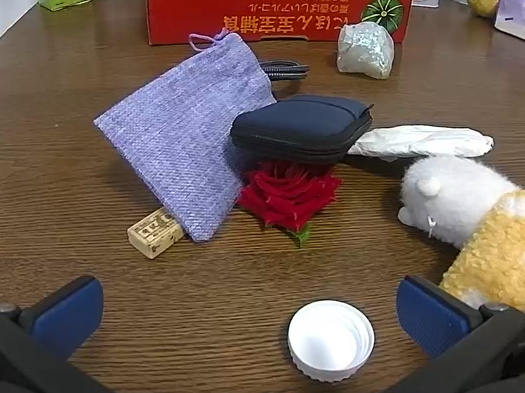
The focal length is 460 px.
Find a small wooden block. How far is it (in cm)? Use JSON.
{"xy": [155, 233], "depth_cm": 26.2}
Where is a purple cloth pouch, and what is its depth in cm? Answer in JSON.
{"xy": [185, 131], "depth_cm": 28.8}
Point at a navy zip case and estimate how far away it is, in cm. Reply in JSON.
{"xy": [302, 128], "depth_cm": 26.2}
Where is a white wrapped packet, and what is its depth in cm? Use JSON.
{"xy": [426, 142], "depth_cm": 29.5}
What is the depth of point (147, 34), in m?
0.562
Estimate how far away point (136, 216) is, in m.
0.291
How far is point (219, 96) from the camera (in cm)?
31.9
